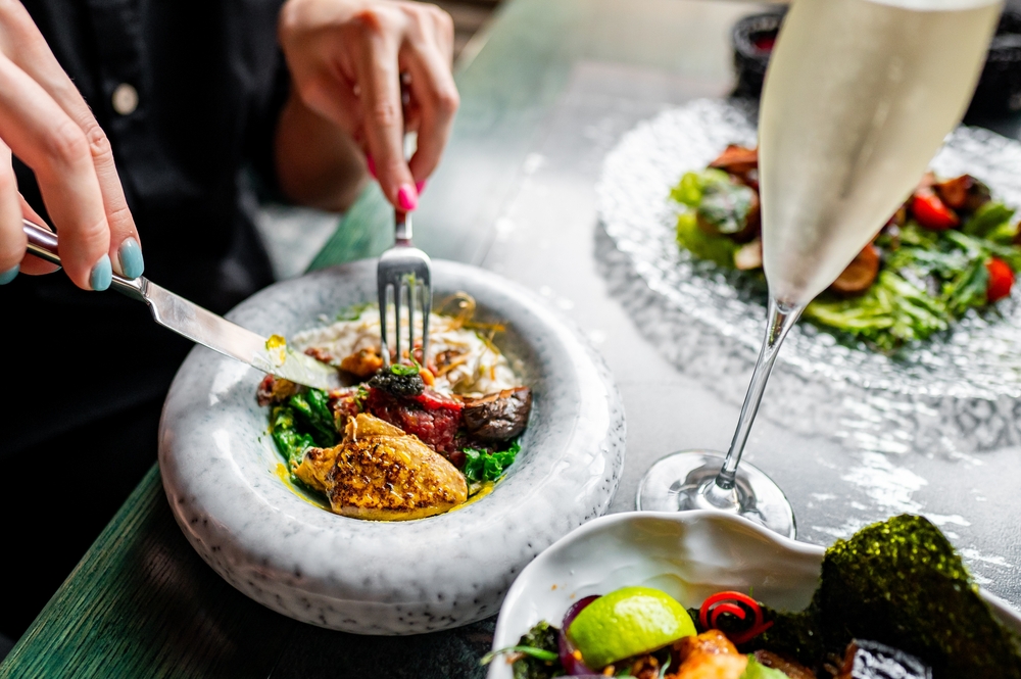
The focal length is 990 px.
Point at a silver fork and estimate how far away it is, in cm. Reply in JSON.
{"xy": [402, 288], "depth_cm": 59.3}
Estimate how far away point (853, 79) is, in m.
0.386
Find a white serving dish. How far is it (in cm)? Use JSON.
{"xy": [384, 551], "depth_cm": 44.1}
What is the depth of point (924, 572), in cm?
39.8
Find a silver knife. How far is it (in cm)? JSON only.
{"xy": [205, 324], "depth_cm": 51.3}
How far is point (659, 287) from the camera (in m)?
0.694
